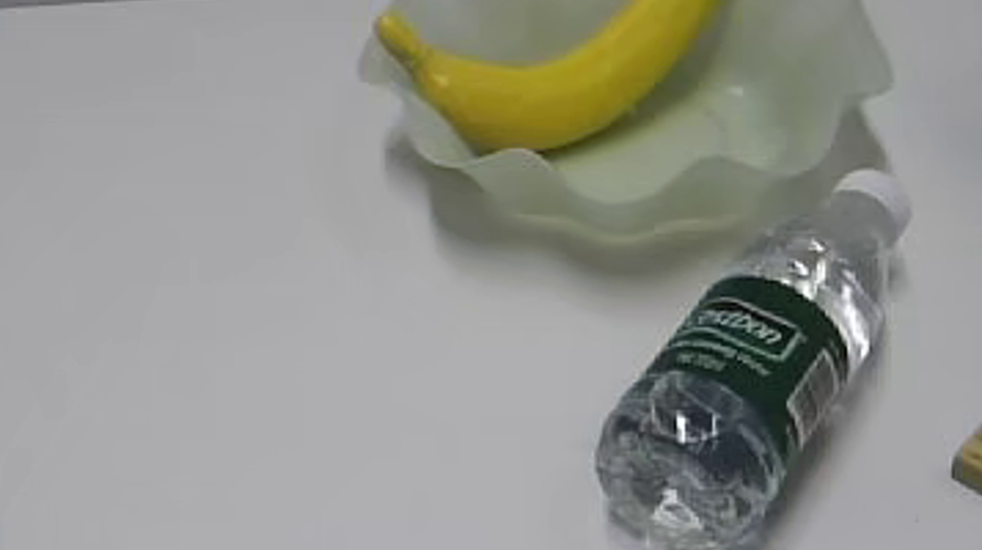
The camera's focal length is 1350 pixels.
When the bottle at (700, 444) and the banana at (548, 105) are slid together sideways, which edge of the bottle at (700, 444) makes contact, right or left?
Answer: left
If I put my fingers on the right side of the banana at (548, 105), from the camera's view, are they between the banana at (548, 105) and the bottle at (700, 444)?
Answer: yes
